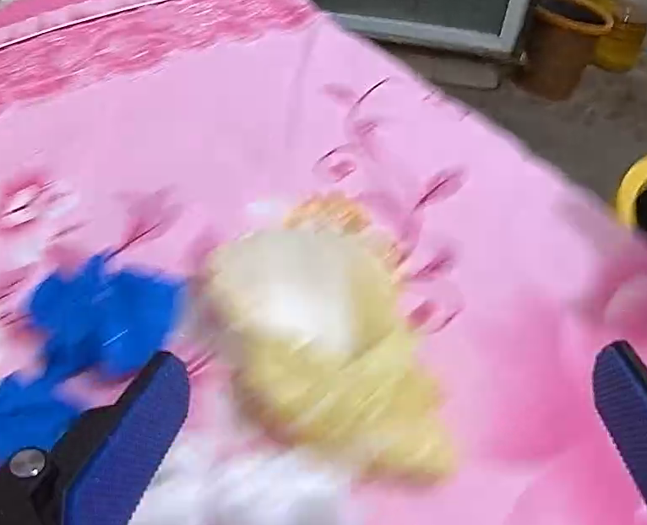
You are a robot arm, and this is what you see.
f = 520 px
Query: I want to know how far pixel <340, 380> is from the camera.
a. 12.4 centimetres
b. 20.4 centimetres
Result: b
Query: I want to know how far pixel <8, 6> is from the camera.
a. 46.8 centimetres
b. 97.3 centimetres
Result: a
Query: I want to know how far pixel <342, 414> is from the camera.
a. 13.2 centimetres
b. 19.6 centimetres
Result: b
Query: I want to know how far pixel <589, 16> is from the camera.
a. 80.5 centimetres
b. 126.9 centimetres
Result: b
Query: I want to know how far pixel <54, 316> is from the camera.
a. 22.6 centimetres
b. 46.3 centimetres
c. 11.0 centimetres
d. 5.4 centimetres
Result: a
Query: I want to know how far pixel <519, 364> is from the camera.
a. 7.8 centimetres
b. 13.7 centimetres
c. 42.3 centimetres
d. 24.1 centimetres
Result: d
